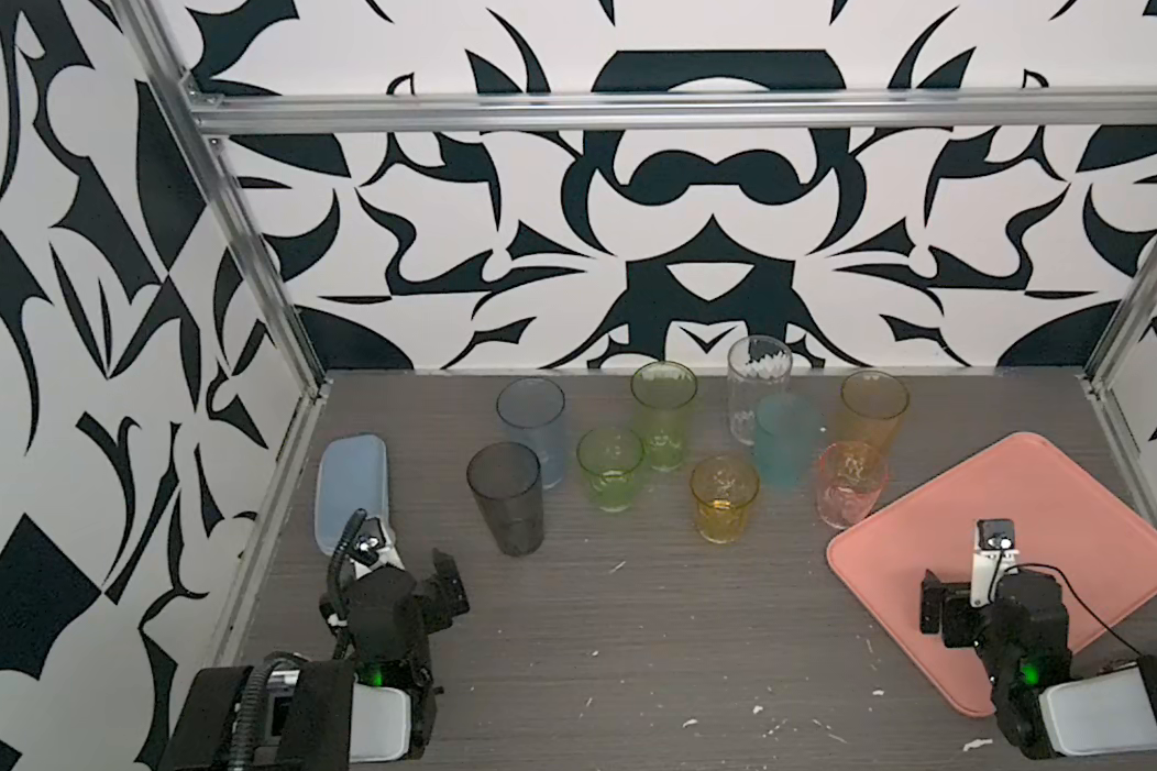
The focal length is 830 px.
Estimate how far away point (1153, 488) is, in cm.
118.1
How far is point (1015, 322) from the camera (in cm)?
123.1
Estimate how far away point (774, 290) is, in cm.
118.4
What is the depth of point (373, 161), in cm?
102.4
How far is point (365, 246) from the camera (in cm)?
112.0
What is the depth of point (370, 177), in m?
1.040
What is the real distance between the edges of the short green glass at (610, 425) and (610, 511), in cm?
12.1
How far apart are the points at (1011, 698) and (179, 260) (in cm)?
100.4
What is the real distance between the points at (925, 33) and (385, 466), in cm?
83.5
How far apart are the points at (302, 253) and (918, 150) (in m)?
0.814
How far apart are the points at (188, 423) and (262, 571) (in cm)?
22.0
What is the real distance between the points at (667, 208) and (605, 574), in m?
0.479
